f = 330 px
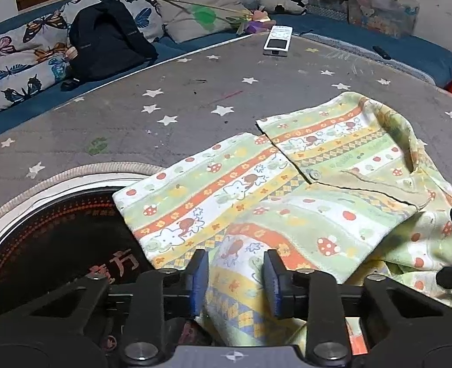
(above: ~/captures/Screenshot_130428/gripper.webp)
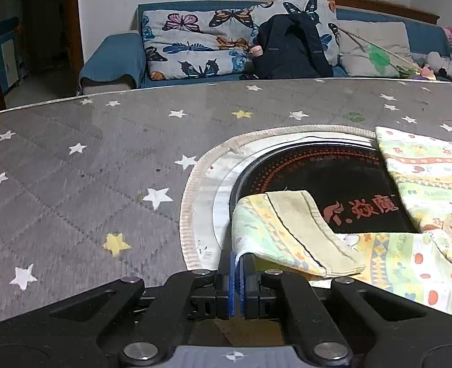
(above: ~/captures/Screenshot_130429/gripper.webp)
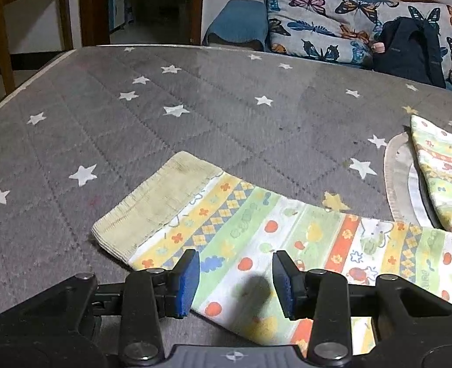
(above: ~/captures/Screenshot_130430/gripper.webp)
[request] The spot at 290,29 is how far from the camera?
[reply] ~148.8 cm
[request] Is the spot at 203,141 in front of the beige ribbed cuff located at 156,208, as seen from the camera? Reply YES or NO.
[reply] NO
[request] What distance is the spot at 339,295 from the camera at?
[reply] ~8.5 cm
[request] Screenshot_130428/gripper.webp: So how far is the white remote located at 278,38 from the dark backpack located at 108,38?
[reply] ~100.1 cm
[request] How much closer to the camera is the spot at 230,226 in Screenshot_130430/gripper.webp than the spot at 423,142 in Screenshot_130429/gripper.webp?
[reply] 15.0 cm
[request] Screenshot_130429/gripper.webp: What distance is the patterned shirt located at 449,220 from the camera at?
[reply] ~24.1 cm
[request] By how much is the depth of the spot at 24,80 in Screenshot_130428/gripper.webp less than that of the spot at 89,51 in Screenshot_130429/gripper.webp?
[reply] 51.1 cm
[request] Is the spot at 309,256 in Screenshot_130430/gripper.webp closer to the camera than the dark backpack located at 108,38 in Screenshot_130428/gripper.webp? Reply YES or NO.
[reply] YES
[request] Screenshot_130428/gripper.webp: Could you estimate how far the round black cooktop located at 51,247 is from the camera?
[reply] ~26.1 cm
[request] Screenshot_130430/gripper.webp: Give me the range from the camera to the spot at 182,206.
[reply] ~21.6 cm
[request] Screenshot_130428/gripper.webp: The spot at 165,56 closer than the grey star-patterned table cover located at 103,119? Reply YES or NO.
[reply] NO
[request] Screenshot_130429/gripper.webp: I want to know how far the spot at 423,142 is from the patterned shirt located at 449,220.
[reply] ~15.1 cm
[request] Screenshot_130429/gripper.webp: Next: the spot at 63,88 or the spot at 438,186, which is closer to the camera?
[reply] the spot at 438,186
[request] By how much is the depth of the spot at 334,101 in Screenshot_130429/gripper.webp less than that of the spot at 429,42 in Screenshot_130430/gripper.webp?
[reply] 76.4 cm
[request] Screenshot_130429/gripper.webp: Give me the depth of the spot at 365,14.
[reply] ~181.4 cm
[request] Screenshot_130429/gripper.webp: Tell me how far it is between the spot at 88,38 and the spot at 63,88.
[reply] ~97.0 cm
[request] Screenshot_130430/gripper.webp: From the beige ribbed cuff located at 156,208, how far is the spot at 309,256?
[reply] ~10.3 cm
